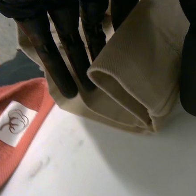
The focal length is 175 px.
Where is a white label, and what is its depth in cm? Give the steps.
Position in the image: (12, 123)
Opposite edges: (1, 140), (23, 105)
Size in the image = √((23 − 1)² + (140 − 105)²) = 41 px
Physical size ≈ 4.8 cm
Depth = focal length × physical size ÷ size in the image = 175 × 4.8 ÷ 41 = 20.5 cm
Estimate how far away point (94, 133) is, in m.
0.157
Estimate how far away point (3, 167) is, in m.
0.171
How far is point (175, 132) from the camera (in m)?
0.127
